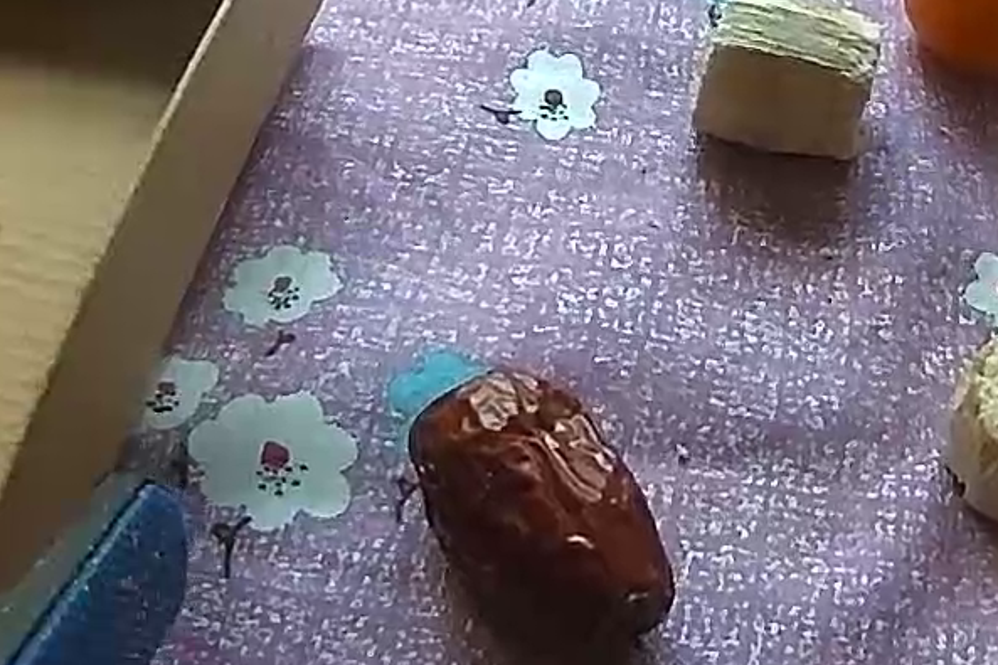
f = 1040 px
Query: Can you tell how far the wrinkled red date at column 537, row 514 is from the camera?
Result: Close to 5.1 in.
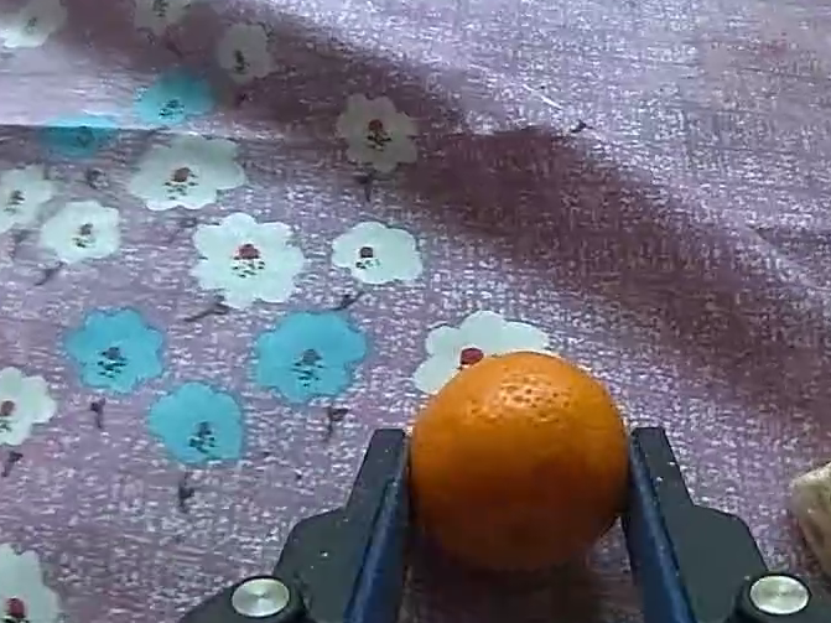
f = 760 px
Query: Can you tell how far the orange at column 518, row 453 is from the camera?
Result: Close to 4.2 in.
